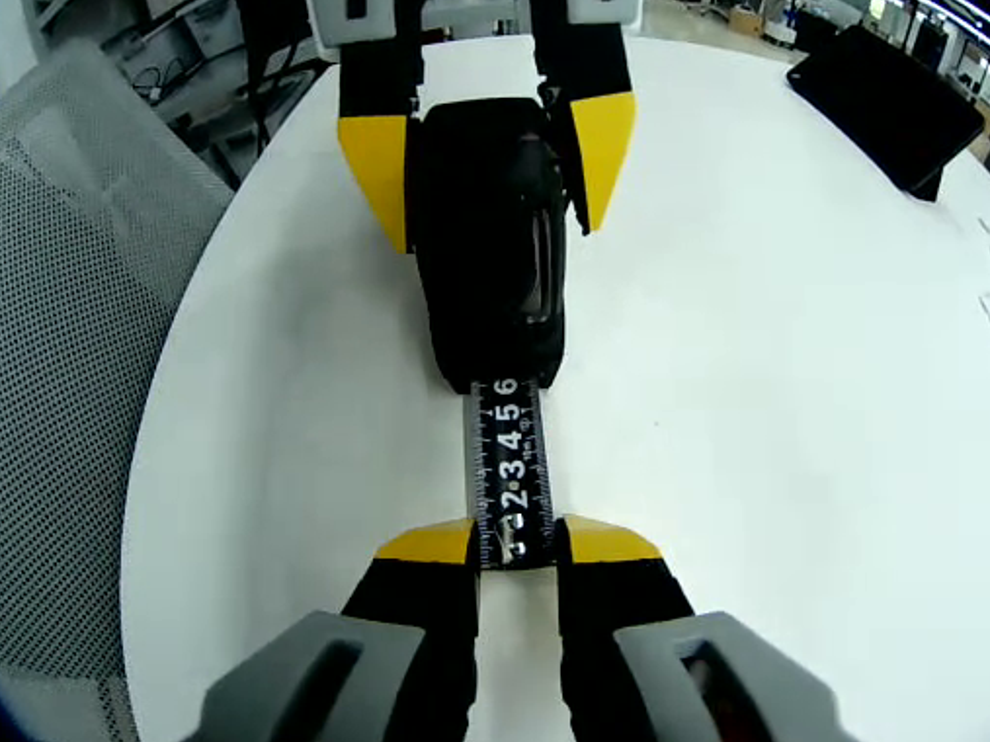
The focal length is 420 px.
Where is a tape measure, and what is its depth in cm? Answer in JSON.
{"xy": [510, 491], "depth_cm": 11.9}
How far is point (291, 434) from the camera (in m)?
0.144
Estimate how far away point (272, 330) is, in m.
0.174
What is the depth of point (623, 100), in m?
0.109
